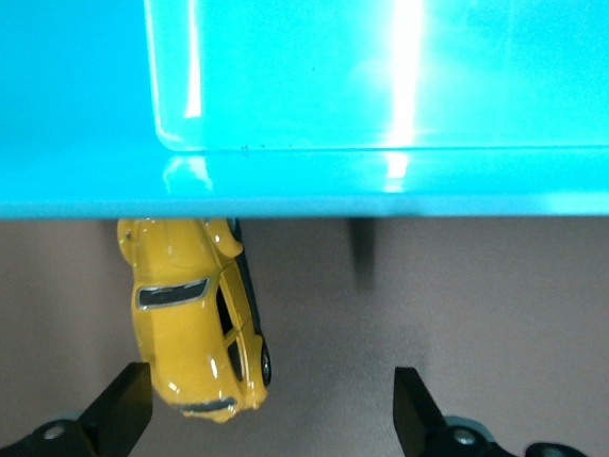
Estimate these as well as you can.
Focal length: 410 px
- depth of pixel (103, 150)
I need it in metres. Roughly is fine.
= 0.13
- What's the distance from my viewpoint to pixel (182, 30), in metres? Roughly is fine.
= 0.16
- How far does pixel (488, 221) lie from the point of view of this shot, in metres? Roughly is fine.
= 0.18
- Could you tell me how far apart pixel (528, 5) and pixel (401, 161) really are, in metres? Roughly is fine.
= 0.08
- How far does pixel (401, 161) lie from the point of view of this shot, in metres? Roughly is fine.
= 0.14
- Does pixel (528, 5) sit beyond the 0.1 metres mark from the camera? Answer yes or no.
= yes
- What distance separates pixel (523, 260) from the camera, in metres? Roughly is fine.
= 0.18
- What's the as-the-crow-flies distance from pixel (523, 260) to pixel (473, 415), in metres? Roughly is fine.
= 0.08
